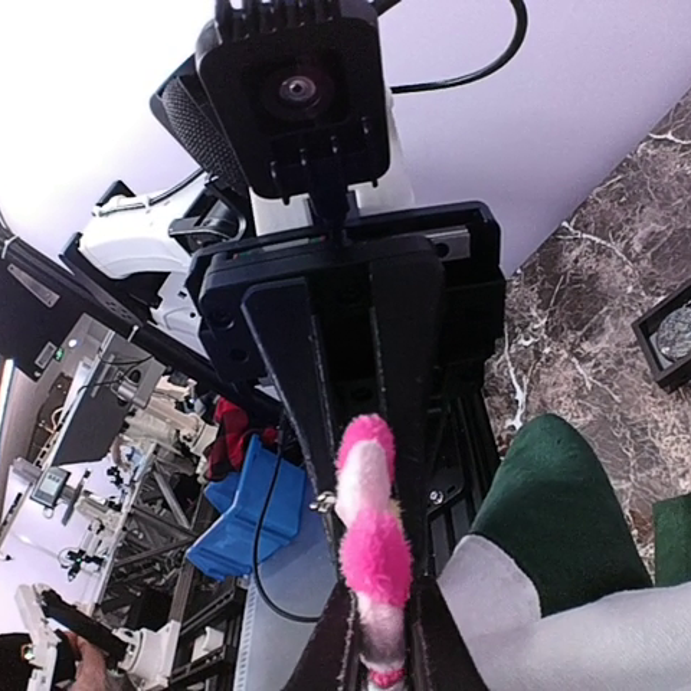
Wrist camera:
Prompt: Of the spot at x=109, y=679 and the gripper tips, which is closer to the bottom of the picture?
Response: the spot at x=109, y=679

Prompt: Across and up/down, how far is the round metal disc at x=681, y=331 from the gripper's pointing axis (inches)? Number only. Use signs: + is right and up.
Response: +8.8, -1.7

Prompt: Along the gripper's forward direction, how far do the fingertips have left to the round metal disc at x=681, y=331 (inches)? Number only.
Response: 9.4

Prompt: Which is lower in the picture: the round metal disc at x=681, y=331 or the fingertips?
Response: the fingertips

